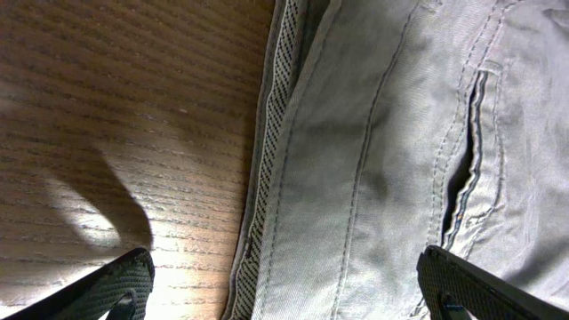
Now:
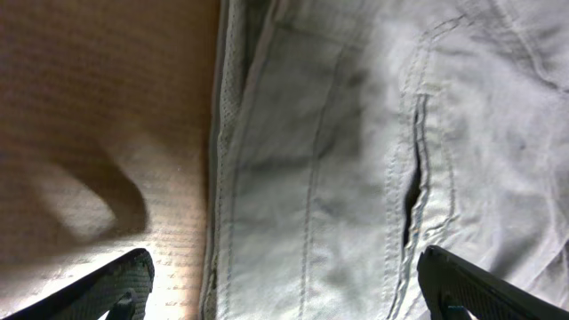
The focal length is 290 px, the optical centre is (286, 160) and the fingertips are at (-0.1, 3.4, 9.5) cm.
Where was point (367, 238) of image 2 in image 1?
[410, 220]
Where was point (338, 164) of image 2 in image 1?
[390, 138]
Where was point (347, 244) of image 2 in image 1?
[390, 224]
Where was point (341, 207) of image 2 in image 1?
[389, 184]
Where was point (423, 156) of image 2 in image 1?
[477, 138]
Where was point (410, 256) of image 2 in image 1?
[449, 243]
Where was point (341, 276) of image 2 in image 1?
[382, 256]
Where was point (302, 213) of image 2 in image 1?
[350, 185]
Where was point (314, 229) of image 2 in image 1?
[360, 204]
